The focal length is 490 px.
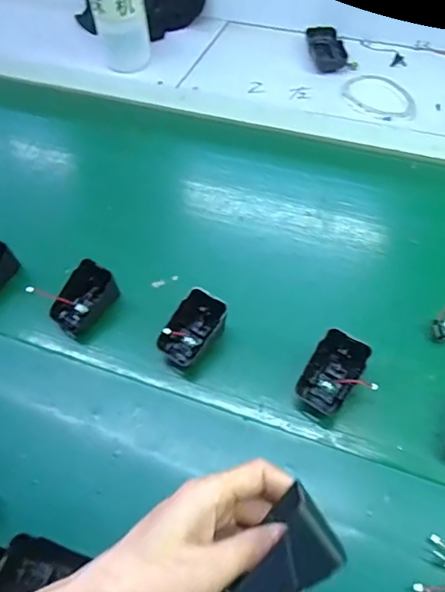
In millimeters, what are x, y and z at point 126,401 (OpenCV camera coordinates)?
(-85, 93, 446)

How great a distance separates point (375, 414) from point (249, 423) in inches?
4.46

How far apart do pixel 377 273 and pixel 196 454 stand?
28.7 centimetres

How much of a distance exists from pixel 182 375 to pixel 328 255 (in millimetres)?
214

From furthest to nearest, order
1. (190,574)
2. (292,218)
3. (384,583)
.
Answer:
(292,218)
(384,583)
(190,574)

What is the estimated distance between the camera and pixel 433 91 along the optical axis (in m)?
0.723

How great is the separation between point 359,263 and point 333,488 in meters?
0.250

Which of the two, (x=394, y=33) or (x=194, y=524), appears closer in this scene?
(x=194, y=524)

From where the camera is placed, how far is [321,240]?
561 millimetres

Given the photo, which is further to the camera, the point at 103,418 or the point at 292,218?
the point at 292,218

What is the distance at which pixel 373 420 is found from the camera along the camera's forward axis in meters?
0.437

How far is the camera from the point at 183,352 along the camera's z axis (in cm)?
46.9

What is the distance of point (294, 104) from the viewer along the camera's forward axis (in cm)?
71.1

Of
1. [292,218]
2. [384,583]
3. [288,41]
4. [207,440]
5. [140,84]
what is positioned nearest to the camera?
[384,583]

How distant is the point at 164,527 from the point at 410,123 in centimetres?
61.8

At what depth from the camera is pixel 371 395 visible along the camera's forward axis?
1.476ft

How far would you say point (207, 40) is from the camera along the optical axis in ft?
2.863

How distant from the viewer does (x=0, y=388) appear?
46.9cm

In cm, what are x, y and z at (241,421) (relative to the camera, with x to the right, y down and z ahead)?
(1.7, 10.7, 42.8)

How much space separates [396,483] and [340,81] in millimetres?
595

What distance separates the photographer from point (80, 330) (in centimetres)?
49.1

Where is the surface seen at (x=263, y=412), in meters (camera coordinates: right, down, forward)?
(0.036, 0.102, 0.440)

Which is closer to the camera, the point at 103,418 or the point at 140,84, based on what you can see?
the point at 103,418
